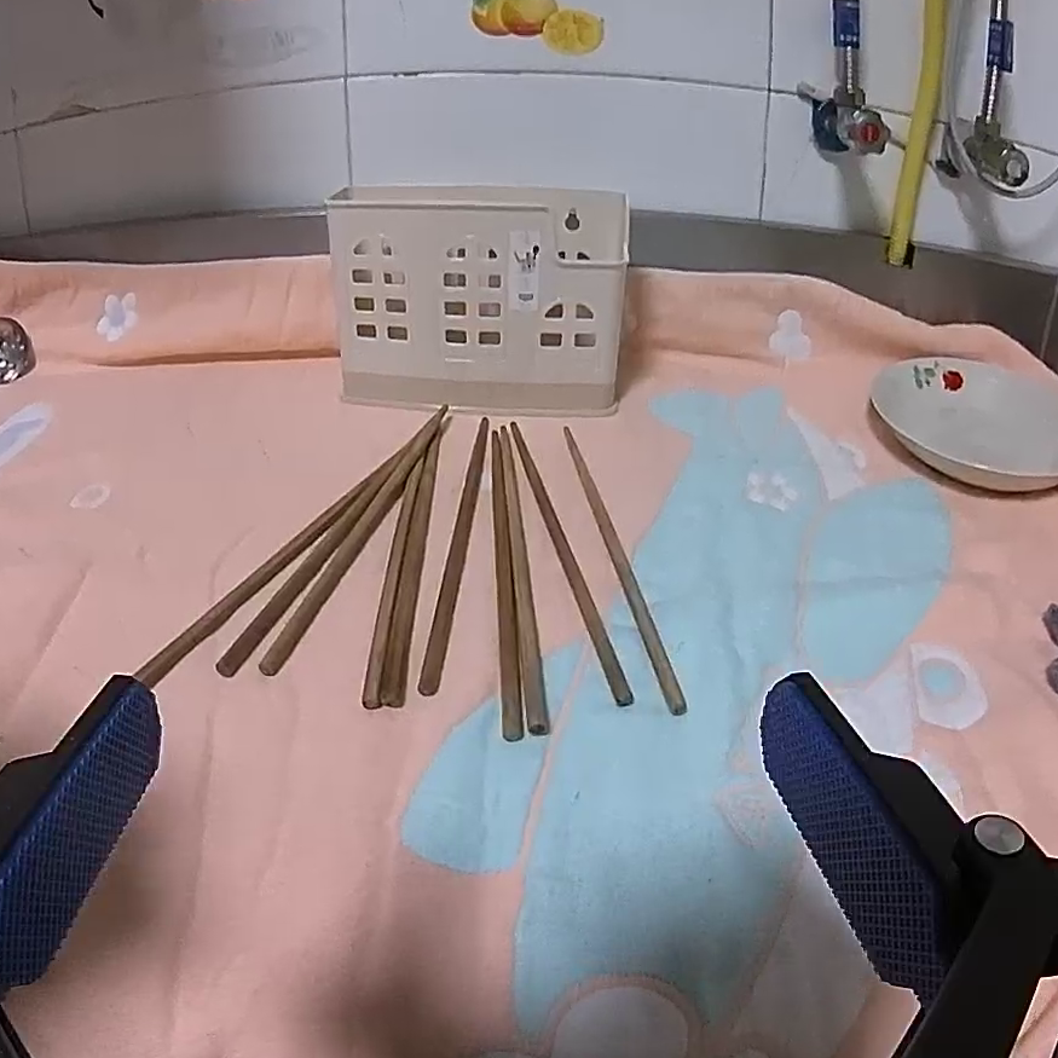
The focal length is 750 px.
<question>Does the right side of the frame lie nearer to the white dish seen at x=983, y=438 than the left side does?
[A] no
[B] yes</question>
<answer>B</answer>
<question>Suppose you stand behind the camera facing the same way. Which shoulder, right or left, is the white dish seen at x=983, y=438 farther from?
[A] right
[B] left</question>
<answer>B</answer>
